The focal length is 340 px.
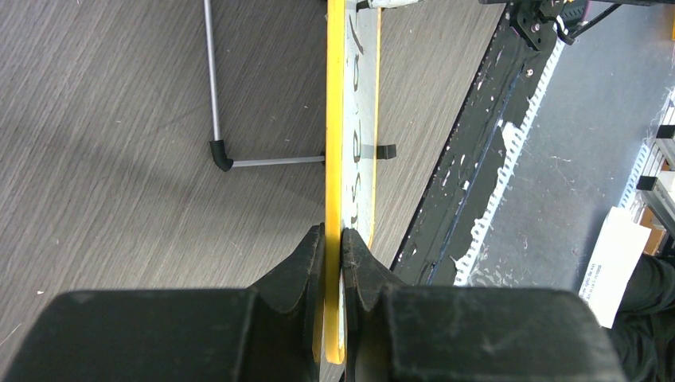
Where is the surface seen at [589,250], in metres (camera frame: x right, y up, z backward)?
(0.462, -0.104, -0.623)

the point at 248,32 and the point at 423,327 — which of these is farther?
the point at 248,32

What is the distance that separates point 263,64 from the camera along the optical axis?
0.937 ft

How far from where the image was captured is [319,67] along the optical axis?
0.311m

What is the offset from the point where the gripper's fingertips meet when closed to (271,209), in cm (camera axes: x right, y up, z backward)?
(-5.6, 0.3, -16.0)

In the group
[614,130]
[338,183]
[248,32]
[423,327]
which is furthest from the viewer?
[614,130]

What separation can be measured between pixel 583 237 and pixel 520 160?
10.02 inches

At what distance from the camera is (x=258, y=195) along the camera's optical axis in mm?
301

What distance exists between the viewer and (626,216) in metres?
0.630

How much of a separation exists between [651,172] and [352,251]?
0.888 meters

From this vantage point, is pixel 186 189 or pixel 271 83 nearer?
pixel 186 189

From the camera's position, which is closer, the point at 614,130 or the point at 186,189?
the point at 186,189

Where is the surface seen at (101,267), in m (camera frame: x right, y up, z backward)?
(-0.173, -0.055, -0.250)

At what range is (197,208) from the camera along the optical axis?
27.7cm

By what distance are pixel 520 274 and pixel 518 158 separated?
0.585ft

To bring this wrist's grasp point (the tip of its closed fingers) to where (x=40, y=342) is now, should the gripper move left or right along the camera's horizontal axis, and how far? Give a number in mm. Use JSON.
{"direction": "left", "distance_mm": 24}

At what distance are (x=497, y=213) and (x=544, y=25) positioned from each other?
0.846 ft

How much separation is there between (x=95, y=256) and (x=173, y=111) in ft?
0.392

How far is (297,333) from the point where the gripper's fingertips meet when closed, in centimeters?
8.2

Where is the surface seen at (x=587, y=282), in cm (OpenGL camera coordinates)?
(45.7, -16.4, -62.1)

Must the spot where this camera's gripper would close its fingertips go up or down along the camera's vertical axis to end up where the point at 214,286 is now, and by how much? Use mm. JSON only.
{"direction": "down", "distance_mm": 62}

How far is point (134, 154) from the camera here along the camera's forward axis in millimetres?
250

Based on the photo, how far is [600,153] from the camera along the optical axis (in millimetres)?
588

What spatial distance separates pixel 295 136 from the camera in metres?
0.310

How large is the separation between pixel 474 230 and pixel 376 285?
1.326 feet

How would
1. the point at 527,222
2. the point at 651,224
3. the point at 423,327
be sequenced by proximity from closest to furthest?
the point at 423,327, the point at 527,222, the point at 651,224

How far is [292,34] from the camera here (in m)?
0.294
